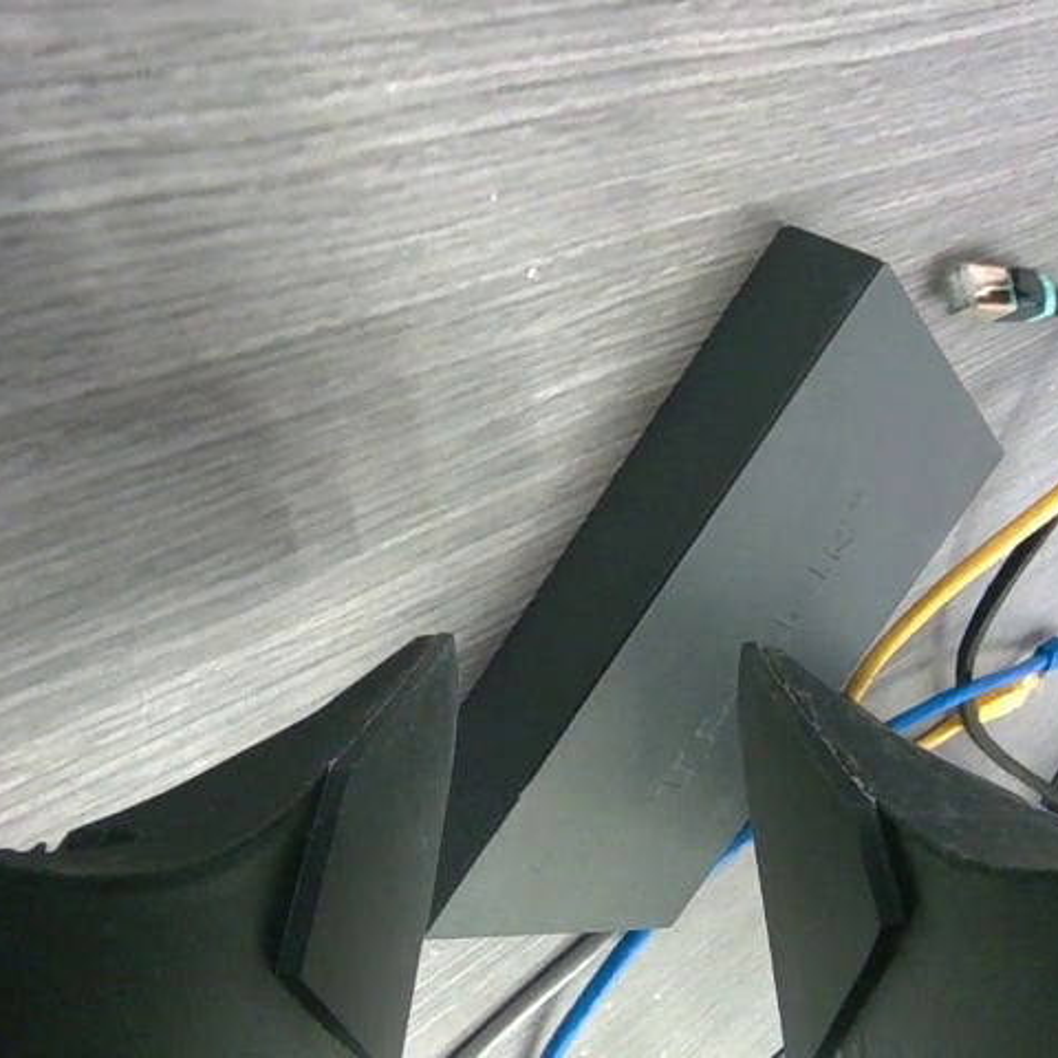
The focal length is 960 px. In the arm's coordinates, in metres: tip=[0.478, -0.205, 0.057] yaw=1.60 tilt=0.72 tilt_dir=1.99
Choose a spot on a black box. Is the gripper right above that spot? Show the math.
Black box: at (814, 457)
Spot straight below the gripper: (452, 532)
Offset right in the picture ≈ 0.070 m
Offset up in the picture ≈ 0.002 m
Picture right, in the arm's axes = (cos(yaw), sin(yaw)) = (cos(1.60), sin(1.60)) = (-0.029, 1.000)
Picture up, in the arm's axes = (-sin(yaw), cos(yaw)) = (-1.000, -0.029)
Move = offset right × picture right + offset up × picture up = 0.070 × (-0.029, 1.000) + 0.002 × (-1.000, -0.029) = (-0.004, 0.070) m
Goal = tip + move = (0.478, -0.205) + (-0.004, 0.070) = (0.474, -0.135) m
Length of the move = √((-0.004)² + 0.070²) = 0.070 m
Lined up (within 0.02 m)? 0.070 ≥ 0.02, so no
